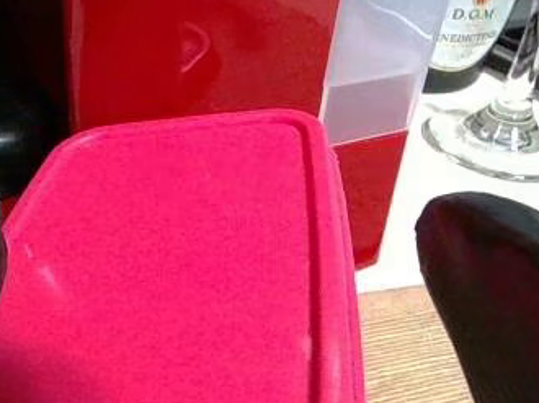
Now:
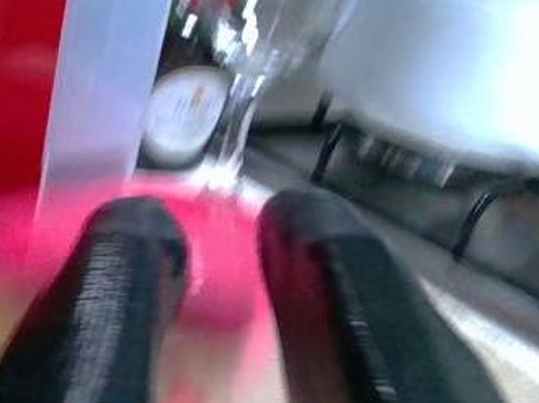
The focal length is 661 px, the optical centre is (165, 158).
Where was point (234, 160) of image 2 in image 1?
[525, 80]
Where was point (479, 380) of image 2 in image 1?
on the gripper
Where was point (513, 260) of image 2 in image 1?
out of view
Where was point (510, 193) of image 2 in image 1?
out of view
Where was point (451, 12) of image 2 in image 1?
out of view
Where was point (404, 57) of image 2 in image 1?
out of view
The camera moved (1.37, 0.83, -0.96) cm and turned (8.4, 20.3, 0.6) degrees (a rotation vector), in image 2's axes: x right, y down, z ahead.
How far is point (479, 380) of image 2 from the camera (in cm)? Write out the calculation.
Match in image 1: it moves with the camera, so can't triangulate
Depth ≈ 6.3 cm
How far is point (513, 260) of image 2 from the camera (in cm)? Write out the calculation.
Match in image 1: out of view, so can't triangulate
Depth ≈ 34.2 cm
